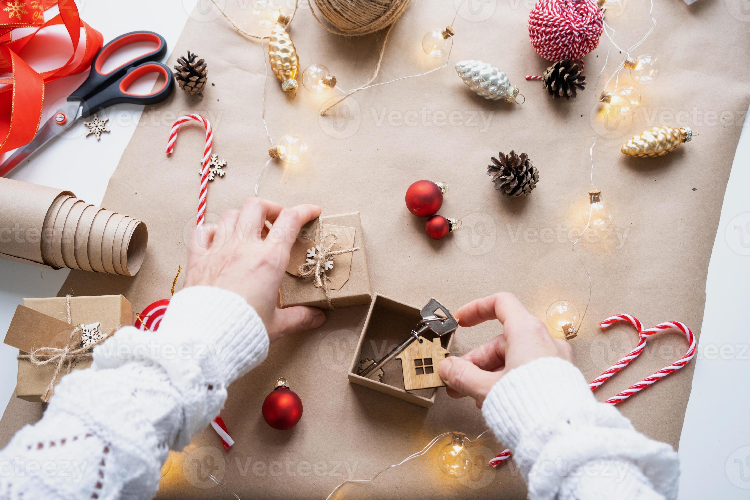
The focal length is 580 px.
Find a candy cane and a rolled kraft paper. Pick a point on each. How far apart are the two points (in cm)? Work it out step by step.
Candy cane: pixel (628, 360), depth ≈ 46.5 cm
Rolled kraft paper: pixel (49, 229), depth ≈ 43.7 cm
Offset in the image plane ≈ 46.0 cm
Depth offset = 46.5 - 43.7 = 2.8 cm
Total distance = sqrt(offset in the image plane^2 + depth offset^2) = sqrt(46.0^2 + 2.8^2) = 46.1 cm
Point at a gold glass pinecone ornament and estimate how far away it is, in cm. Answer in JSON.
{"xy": [283, 57], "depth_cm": 49.4}
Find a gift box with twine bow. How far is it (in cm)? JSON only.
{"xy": [328, 264], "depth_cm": 44.3}
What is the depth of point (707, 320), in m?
0.48
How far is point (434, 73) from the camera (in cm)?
51.8
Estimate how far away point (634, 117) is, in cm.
50.8
